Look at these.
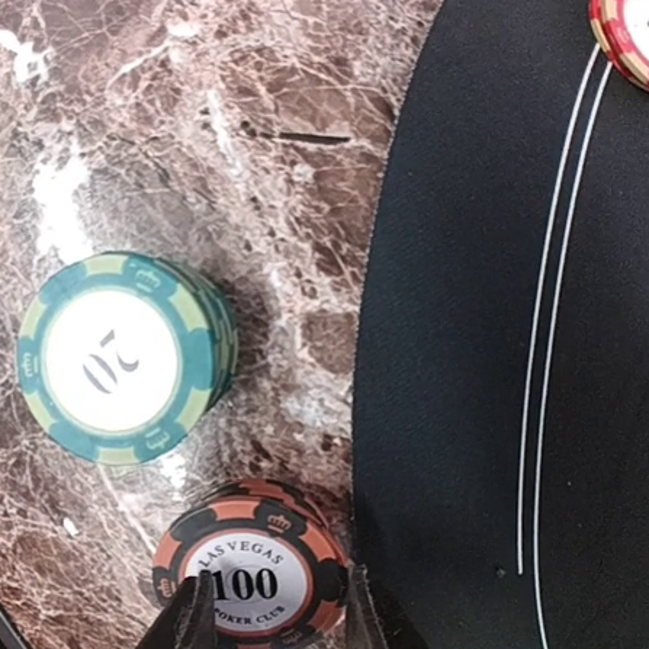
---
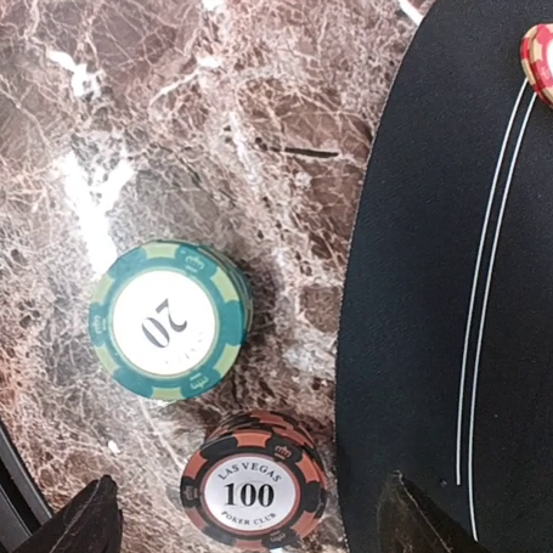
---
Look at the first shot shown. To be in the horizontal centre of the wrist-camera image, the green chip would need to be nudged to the right.
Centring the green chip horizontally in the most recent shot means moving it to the right.
